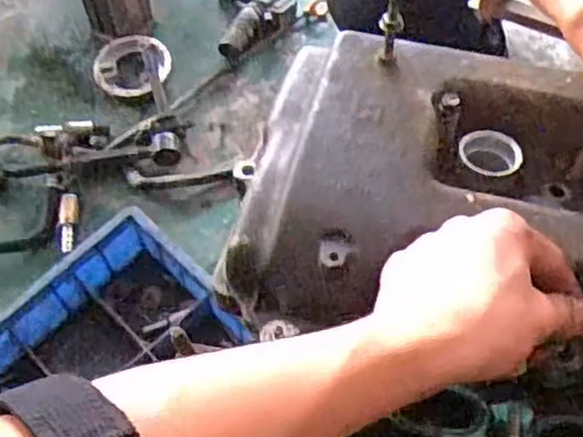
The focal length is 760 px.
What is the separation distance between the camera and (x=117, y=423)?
199 mm

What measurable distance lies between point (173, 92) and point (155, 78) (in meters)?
0.035

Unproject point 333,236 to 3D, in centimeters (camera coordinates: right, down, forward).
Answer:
(2.3, 1.0, 40.7)

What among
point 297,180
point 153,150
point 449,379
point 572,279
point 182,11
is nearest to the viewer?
point 449,379

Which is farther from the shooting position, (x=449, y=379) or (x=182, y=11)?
(x=182, y=11)

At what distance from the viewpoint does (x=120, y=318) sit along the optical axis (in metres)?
1.014

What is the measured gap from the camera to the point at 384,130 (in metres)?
0.434

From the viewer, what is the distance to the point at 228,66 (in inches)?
48.67

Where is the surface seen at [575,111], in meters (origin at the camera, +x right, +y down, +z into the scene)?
(0.163, -0.061, 0.434)

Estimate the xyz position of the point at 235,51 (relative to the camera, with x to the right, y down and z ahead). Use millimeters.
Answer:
(-91, -273, 1237)

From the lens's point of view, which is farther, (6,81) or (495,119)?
(6,81)

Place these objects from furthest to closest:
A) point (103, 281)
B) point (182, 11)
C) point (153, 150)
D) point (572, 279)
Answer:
point (182, 11) > point (153, 150) > point (103, 281) > point (572, 279)

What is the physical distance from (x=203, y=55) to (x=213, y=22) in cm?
7.1

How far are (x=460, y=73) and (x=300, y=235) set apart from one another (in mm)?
144

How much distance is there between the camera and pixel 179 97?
3.939ft

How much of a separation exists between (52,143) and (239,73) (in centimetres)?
31.4

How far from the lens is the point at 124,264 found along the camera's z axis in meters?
1.024

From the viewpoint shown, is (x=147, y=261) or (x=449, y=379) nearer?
(x=449, y=379)

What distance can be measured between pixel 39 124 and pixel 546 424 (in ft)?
3.139

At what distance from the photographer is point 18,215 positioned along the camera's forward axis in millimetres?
1102

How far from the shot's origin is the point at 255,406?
231mm

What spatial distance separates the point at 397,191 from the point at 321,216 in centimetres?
4.4

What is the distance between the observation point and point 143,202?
1.124m
